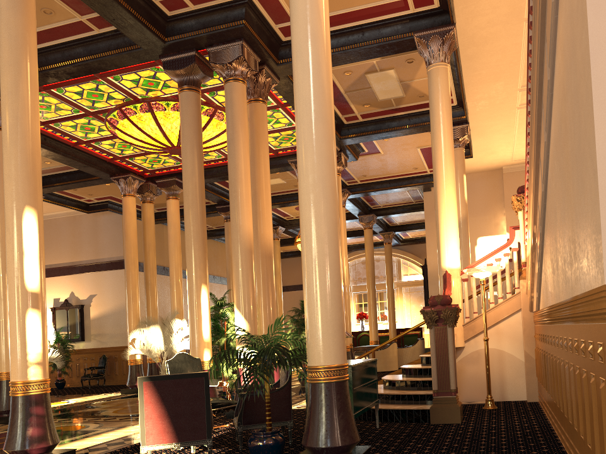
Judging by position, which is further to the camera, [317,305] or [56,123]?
[56,123]

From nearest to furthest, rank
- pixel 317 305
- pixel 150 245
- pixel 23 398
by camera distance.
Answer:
pixel 317 305 < pixel 23 398 < pixel 150 245

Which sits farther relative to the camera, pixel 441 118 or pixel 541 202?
pixel 441 118

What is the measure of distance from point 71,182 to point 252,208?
8.50 meters

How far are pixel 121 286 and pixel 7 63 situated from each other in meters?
14.2

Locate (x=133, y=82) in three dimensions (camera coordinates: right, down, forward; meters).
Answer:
(-3.18, -2.64, 11.18)

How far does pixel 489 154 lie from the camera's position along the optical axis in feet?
54.4

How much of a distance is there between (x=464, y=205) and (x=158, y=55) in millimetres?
7190

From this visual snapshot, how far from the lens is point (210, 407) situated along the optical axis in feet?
16.6

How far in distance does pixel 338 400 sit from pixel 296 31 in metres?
3.24

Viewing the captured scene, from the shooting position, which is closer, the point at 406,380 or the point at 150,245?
the point at 406,380

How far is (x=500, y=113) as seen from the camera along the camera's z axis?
13569 millimetres

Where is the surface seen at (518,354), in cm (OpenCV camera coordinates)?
(333, 193, 799)

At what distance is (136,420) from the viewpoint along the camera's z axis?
881cm

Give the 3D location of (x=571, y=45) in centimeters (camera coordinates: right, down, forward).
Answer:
(169, -114, 360)

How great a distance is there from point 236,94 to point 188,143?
1.09 meters

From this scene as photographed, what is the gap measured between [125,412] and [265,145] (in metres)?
5.58

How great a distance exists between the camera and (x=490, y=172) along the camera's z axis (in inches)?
717

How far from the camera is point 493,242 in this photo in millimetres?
17750

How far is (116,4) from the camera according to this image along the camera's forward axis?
8.35 meters

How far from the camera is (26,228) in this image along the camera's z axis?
5911 millimetres

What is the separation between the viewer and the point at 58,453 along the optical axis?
5.59m

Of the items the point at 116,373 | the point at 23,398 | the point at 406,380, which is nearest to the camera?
the point at 23,398
